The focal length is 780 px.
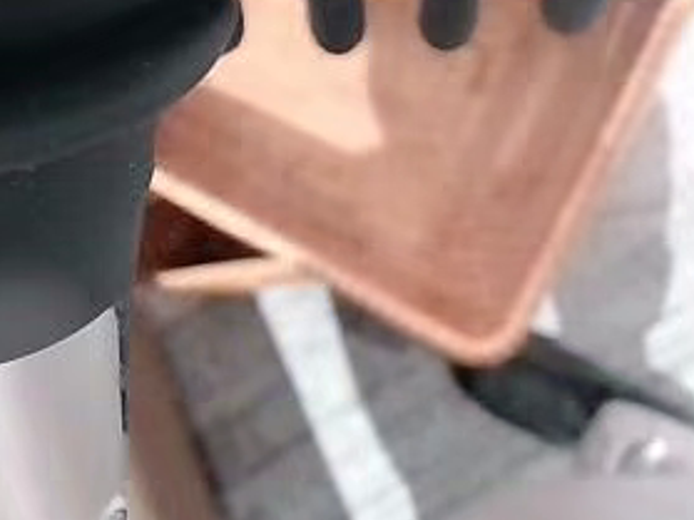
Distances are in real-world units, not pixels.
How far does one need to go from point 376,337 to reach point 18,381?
58.4 cm

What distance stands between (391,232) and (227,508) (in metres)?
0.291

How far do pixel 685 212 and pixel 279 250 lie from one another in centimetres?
34.0

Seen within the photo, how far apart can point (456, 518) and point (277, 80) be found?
35.9cm

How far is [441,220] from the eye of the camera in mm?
515

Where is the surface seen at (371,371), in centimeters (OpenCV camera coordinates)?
(2.1, 9.1, 64.3)

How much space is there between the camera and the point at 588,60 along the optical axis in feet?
1.661

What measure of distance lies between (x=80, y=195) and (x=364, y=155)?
479 millimetres

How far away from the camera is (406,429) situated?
63.1 centimetres

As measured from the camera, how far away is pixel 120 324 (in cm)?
7.4

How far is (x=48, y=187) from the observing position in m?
0.061

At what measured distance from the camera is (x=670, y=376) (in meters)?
0.596

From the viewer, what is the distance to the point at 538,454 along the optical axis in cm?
60.6

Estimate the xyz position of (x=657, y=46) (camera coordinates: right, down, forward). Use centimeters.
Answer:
(16.4, -11.3, 41.6)

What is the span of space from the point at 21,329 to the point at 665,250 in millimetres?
606

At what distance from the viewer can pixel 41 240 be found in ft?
0.205

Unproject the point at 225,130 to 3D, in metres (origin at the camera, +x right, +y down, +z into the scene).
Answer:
(-0.088, -0.094, 0.559)

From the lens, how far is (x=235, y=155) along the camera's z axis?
0.554 meters
